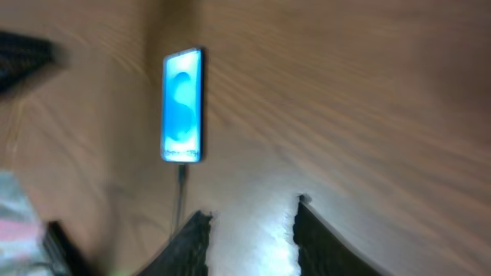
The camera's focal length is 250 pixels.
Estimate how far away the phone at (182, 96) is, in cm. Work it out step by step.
True size ≈ 15.8 cm
Edges: (181, 162), (184, 51)
Size in pixels = √((184 - 181)² + (162 - 51)²) = 111 px
Distance from the camera = focal length · true size / size in pixels = 250 · 15.8 / 111 = 35.6 cm
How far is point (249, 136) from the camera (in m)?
0.301
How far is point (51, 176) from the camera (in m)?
0.587
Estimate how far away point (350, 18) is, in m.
0.246
